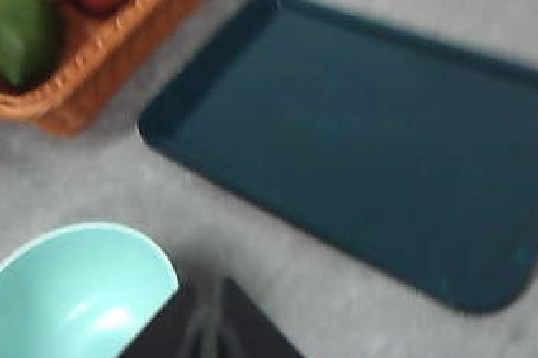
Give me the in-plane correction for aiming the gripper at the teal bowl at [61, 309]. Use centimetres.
8.0 centimeters to the left and 17.3 centimeters down.
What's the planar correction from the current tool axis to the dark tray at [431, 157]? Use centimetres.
13.1 centimeters to the right and 10.1 centimeters down.
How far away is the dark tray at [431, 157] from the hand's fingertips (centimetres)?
33.5 centimeters.
